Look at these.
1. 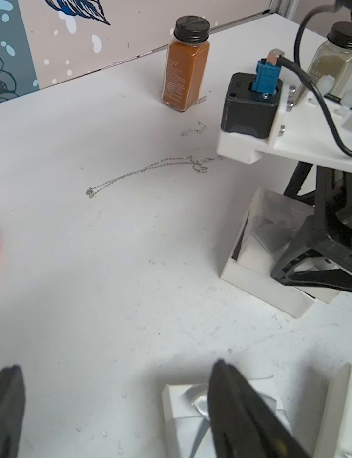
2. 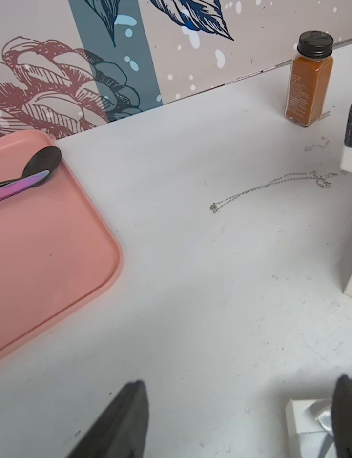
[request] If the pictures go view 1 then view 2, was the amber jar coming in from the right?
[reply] no
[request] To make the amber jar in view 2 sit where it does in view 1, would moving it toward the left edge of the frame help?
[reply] yes
